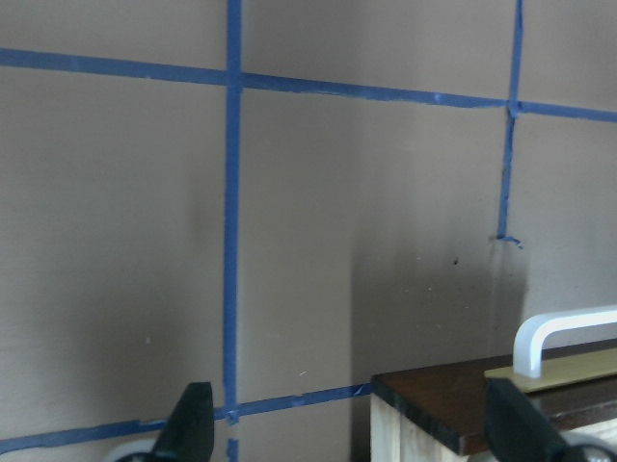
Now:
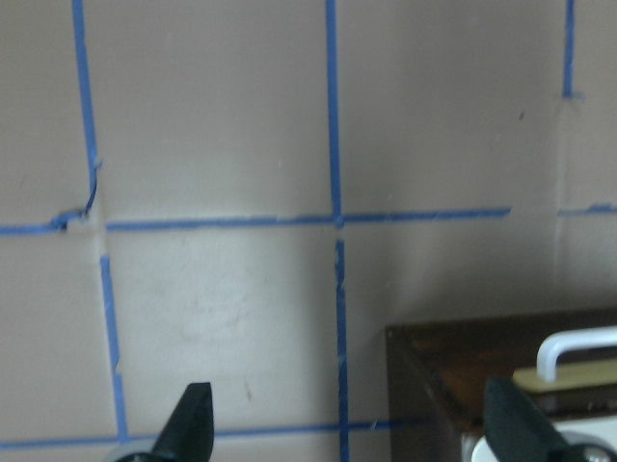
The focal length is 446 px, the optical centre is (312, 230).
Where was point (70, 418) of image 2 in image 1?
out of view
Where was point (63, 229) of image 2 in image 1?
out of view
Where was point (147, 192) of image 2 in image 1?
out of view
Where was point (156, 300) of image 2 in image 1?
out of view
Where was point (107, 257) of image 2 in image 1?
out of view
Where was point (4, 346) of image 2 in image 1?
out of view
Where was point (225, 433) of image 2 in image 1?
out of view
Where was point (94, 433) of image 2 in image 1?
out of view
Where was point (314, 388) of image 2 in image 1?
out of view
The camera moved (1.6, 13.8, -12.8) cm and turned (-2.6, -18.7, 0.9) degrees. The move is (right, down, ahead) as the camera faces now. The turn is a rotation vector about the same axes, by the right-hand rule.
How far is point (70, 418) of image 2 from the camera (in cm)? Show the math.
Same point in image 1: out of view, so can't triangulate
Depth ≈ 47.1 cm
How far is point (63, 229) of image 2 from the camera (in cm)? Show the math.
Same point in image 1: out of view, so can't triangulate
Depth ≈ 44.4 cm
